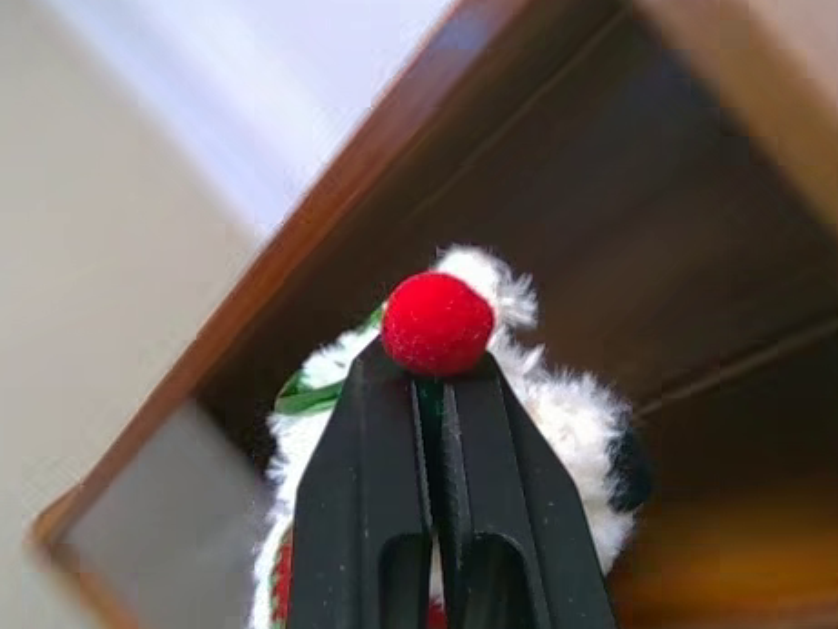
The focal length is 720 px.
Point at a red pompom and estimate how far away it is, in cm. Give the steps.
Location: (437, 324)
Endpoints: (385, 308), (485, 341)
Size in the image = √((485 − 385)² + (341 − 308)²) = 105 px
Actual size ≈ 1.4 cm
Depth = focal length × actual size ÷ size in the image = 720 × 1.4 ÷ 105 = 9.6 cm
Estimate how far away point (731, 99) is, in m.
0.14
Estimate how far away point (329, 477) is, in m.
0.08
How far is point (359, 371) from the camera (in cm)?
9.2
